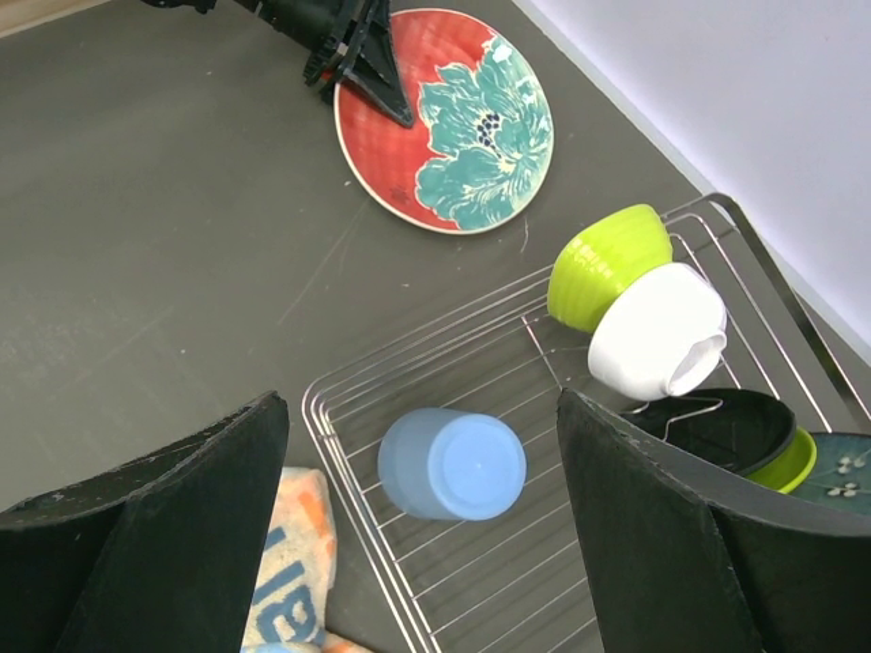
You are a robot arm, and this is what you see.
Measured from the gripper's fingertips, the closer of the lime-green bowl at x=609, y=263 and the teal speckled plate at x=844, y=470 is the lime-green bowl.
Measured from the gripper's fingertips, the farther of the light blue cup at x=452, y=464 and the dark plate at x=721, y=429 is the dark plate.
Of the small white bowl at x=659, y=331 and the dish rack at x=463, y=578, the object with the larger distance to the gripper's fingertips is the dish rack.
